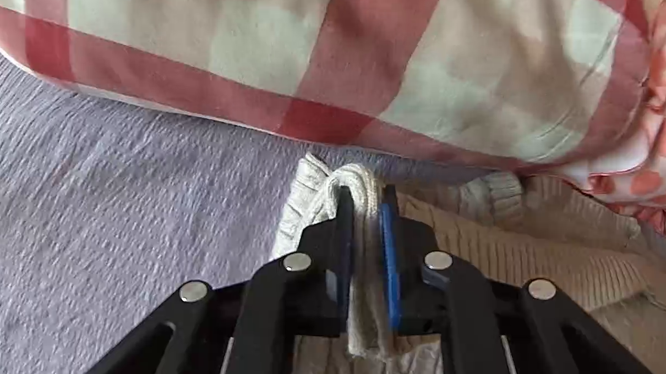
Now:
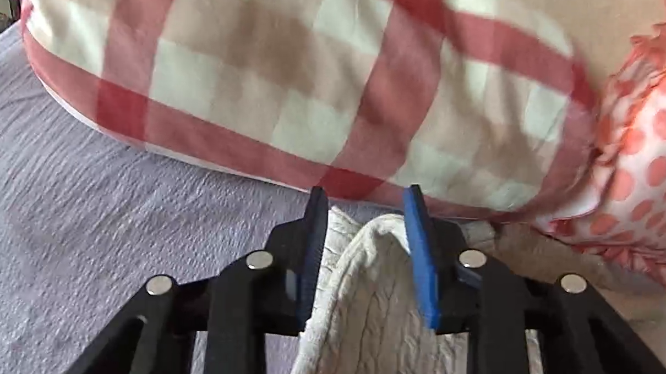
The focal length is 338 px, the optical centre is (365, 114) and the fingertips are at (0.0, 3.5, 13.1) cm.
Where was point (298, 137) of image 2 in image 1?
[242, 55]
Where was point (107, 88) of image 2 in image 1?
[32, 25]
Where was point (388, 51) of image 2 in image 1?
out of view
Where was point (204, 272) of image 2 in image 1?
[151, 241]
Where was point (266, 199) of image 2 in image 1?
[228, 145]
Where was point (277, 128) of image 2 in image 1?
[215, 45]
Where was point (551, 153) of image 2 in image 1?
[599, 88]
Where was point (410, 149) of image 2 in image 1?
[406, 72]
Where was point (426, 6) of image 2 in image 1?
out of view
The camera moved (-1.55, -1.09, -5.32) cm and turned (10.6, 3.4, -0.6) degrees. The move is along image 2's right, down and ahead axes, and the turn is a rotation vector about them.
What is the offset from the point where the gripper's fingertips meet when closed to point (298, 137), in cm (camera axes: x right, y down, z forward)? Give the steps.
Same point in image 1: (242, 55)
Lens distortion: small
Without the rotation = (242, 55) rotated by (-10.6, -3.4, 0.6) degrees = (221, 116)
Shift in x = 221 − 298 = -77 px
Pixels from centre = 221 − 365 = -144 px
Depth = (focal length × move right − pixels from centre × move ahead) / shift = (338 × (-1.55) − (-144) × (-5.32)) / (-77) = (-523.9 − 766.08) / (-77) = -1289.98 / (-77) = 16.8 cm
Right of the camera = (x − centre x) × depth / focal length = (298 − 365) × 16.8 / 338 = -3.3 cm
Down from the camera = (y − centre y) × depth / focal length = (137 − 114) × 16.8 / 338 = 1.1 cm
Offset = (right, down, depth) − fingertips = (-3.3, 1.1, 16.8) − (0.0, 3.5, 13.1) = (-3.3, -2.4, 3.7) cm
Between the fingers? no
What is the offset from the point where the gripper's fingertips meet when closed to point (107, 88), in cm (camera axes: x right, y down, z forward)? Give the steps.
Same point in image 1: (32, 25)
Lens distortion: too large to triangulate
Estimated depth ≈ 13.7 cm
Right of the camera ≈ -13.4 cm
Down from the camera ≈ -1.3 cm
Offset = (right, down, depth) − fingertips = (-13.4, -1.3, 13.7) − (0.0, 3.5, 13.1) = (-13.4, -4.8, 0.6) cm
Between the fingers? no
